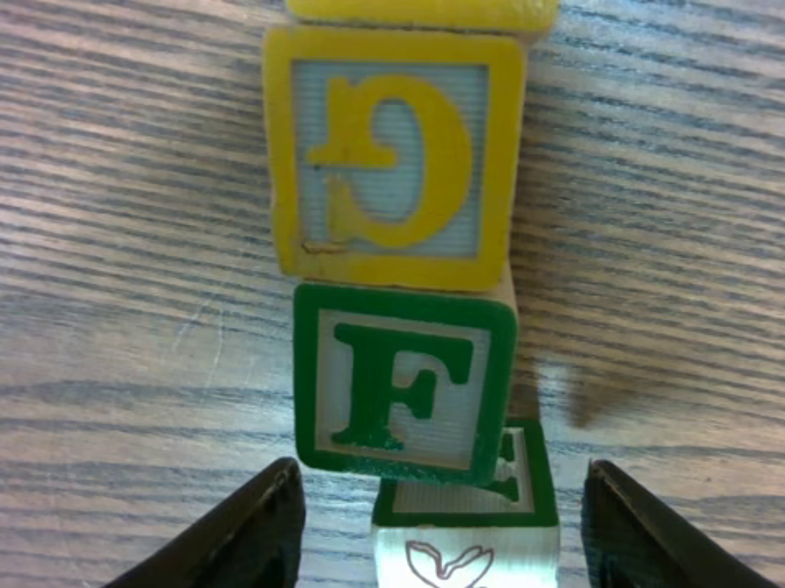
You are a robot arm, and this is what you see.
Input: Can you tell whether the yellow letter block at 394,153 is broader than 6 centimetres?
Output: no
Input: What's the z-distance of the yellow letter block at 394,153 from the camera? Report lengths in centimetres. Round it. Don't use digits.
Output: six centimetres
